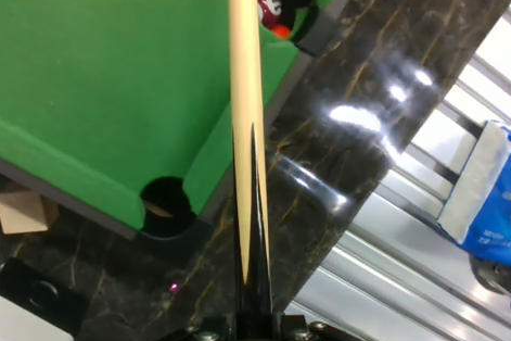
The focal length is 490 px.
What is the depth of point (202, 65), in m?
0.298
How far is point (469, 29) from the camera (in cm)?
35.8
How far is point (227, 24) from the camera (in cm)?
29.2
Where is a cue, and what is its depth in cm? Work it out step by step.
Position in the image: (253, 282)
Endpoints: (233, 156), (263, 154)
Size in pixels = √((263 − 233)² + (156 − 154)²) = 30 px
Real size ≈ 1.0 cm
Distance = focal length × real size / size in pixels = 490 × 1.0 / 30 = 16.3 cm
